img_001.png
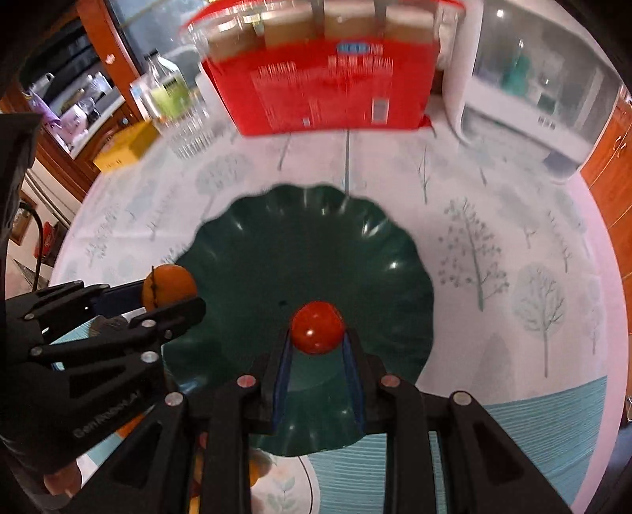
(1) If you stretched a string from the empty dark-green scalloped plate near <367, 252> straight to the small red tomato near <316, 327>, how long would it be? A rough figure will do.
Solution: 12 cm
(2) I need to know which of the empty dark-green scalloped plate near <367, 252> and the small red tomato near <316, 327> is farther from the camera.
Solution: the empty dark-green scalloped plate
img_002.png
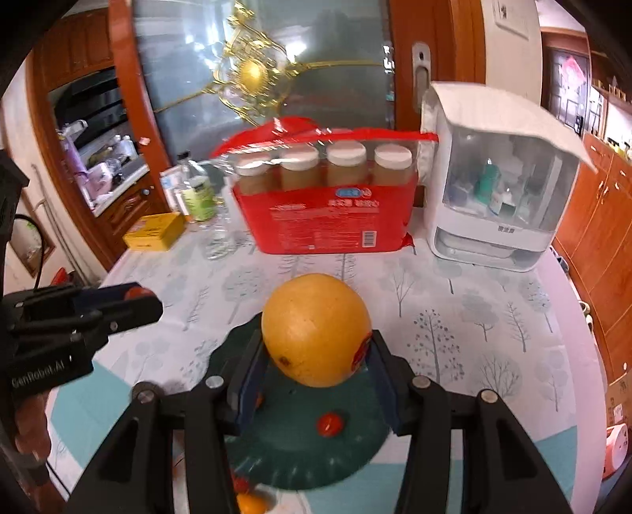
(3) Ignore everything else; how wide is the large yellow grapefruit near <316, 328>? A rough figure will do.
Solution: 5 cm
